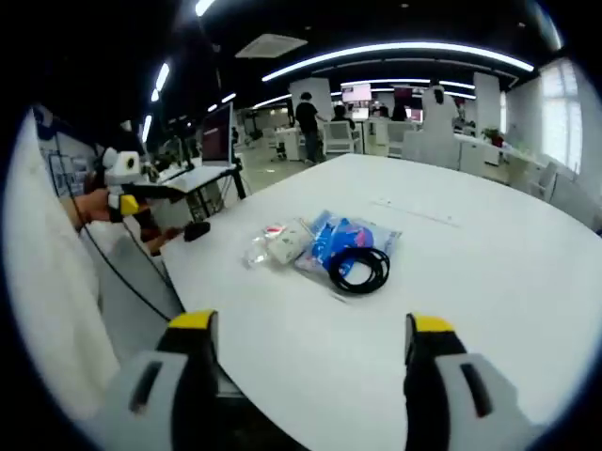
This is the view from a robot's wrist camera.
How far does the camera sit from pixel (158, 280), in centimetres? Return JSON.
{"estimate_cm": 38.7}

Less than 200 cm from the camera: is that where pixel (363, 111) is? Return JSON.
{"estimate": false}

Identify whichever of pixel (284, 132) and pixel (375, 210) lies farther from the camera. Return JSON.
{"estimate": "pixel (284, 132)"}

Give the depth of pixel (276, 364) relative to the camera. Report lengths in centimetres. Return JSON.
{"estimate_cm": 22.9}

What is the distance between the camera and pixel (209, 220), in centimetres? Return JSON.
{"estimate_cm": 65.2}

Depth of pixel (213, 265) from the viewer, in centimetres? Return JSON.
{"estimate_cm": 43.4}

